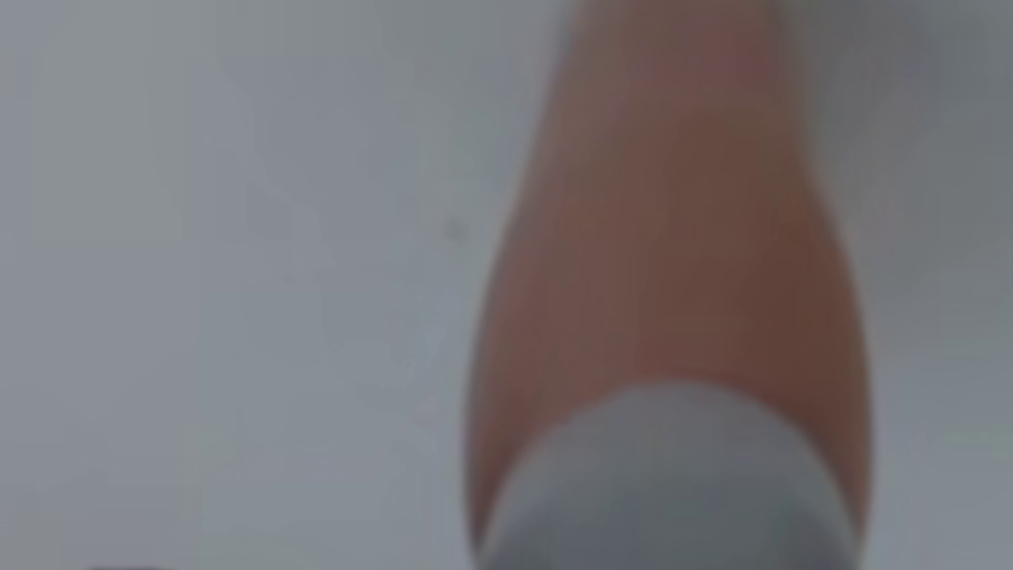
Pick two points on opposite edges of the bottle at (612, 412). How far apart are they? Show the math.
Physical size ~ 3.6 cm
Edges: (470, 412), (866, 412)
Size in the image = 866 - 470 = 396 px
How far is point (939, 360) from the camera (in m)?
0.25
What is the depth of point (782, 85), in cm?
19.8
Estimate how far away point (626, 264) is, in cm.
15.4
